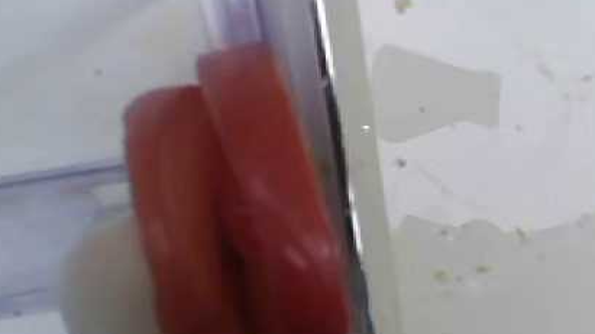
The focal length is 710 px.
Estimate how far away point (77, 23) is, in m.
0.15
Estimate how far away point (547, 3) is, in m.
0.15
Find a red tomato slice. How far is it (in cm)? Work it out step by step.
Location: (174, 153)
Endpoints: (142, 240), (221, 227)
Apparent size = sqrt((221 - 142)**2 + (240 - 227)**2) = 80 px
Real size ~ 1.2 cm
Depth = focal length * real size / apparent size = 710 * 1.2 / 80 = 10.7 cm
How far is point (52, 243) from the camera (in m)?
0.17
